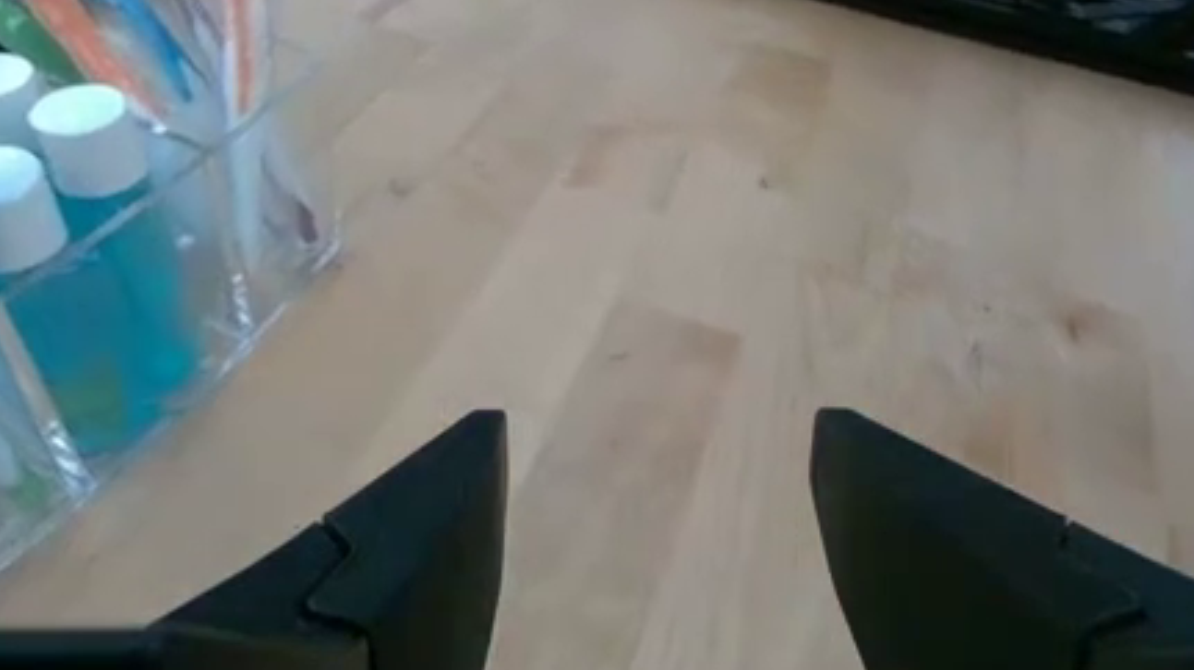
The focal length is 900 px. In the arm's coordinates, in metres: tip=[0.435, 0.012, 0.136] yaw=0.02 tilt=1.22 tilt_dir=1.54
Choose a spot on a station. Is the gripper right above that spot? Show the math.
Station: at (649, 538)
Spot straight below the gripper: below the picture
Offset right in the picture ~ 0.028 m
Offset up in the picture ~ 0.075 m
Picture right, in the arm's axes = (cos(yaw), sin(yaw)) = (cos(0.02), sin(0.02)) = (1.000, 0.020)
Picture up, in the arm's axes = (-sin(yaw), cos(yaw)) = (-0.020, 1.000)
Move = offset right * picture right + offset up * picture up = 0.028 * (1.000, 0.020) + 0.075 * (-0.020, 1.000) = (0.026, 0.076) m
New position = tip + move = (0.435, 0.012) + (0.026, 0.076) = (0.461, 0.088) m
Length of the move = sqrt(0.026**2 + 0.076**2) = 0.080 m
Lined up (within 0.02 m)? 0.080 >= 0.02, so no
